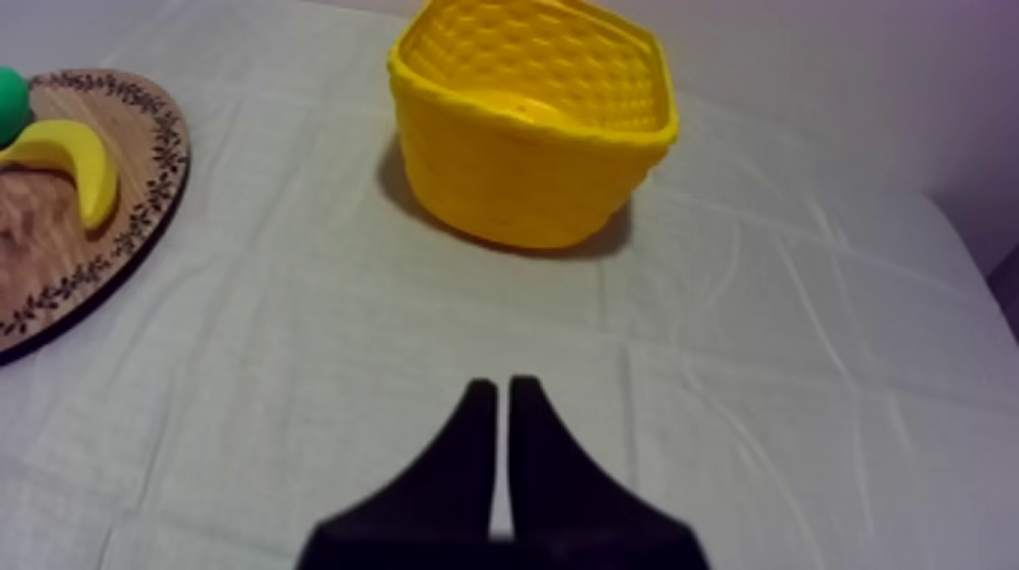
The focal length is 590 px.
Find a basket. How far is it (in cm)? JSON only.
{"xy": [531, 123], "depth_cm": 29.8}
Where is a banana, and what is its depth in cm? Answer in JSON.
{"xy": [67, 159], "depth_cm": 29.3}
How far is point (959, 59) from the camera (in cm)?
53.4
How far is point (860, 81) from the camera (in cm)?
58.4
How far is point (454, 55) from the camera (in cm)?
45.3
